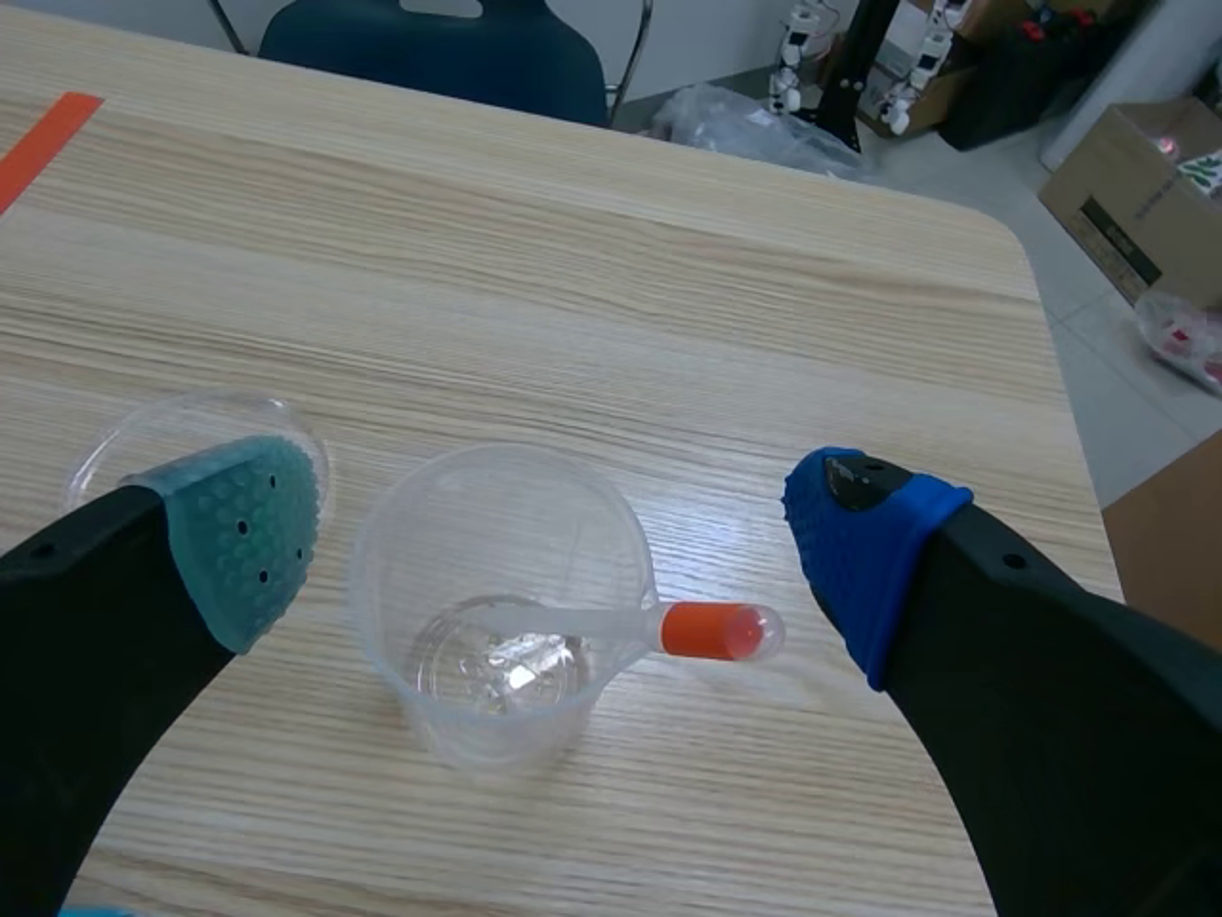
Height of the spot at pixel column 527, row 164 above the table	0.0cm
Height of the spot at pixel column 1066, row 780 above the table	19.8cm
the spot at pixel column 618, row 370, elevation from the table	0.0cm
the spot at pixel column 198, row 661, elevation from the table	16.1cm
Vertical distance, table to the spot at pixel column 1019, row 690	19.7cm
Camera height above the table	27.1cm
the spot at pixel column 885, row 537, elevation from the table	18.6cm
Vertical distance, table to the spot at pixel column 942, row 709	18.1cm
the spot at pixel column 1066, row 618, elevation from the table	20.8cm
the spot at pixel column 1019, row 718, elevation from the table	19.5cm
